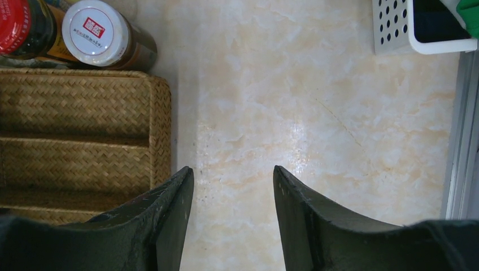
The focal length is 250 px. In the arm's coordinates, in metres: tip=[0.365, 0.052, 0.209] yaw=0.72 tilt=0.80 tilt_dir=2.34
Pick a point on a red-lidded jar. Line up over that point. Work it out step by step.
Red-lidded jar: at (32, 19)
Spot straight below the gripper: (241, 141)
Gap right in the image ≈ -0.177 m
Gap up in the image ≈ 0.115 m
Image right, in the arm's axes = (cos(yaw), sin(yaw)) = (cos(0.72), sin(0.72)) = (0.752, 0.659)
Image up, in the arm's axes = (-sin(yaw), cos(yaw)) = (-0.659, 0.752)
Move = gap right × image right + gap up × image up = -0.177 × (0.752, 0.659) + 0.115 × (-0.659, 0.752) = (-0.209, -0.030) m
New position = tip + move = (0.365, 0.052) + (-0.209, -0.030) = (0.156, 0.022) m
Distance to move = √((-0.209)² + (-0.030)²) = 0.211 m
Lined up before moving (within 0.02 m)? 0.211 ≥ 0.02, so no
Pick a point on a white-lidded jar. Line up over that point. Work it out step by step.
White-lidded jar: at (107, 42)
Spot straight below the gripper: (241, 141)
Gap right in the image ≈ -0.129 m
Gap up in the image ≈ 0.104 m
Image right, in the arm's axes = (cos(yaw), sin(yaw)) = (cos(0.72), sin(0.72)) = (0.752, 0.659)
Image up, in the arm's axes = (-sin(yaw), cos(yaw)) = (-0.659, 0.752)
Move = gap right × image right + gap up × image up = -0.129 × (0.752, 0.659) + 0.104 × (-0.659, 0.752) = (-0.166, -0.007) m
New position = tip + move = (0.365, 0.052) + (-0.166, -0.007) = (0.199, 0.045) m
Distance to move = √((-0.166)² + (-0.007)²) = 0.166 m
Lined up before moving (within 0.02 m)? 0.166 ≥ 0.02, so no
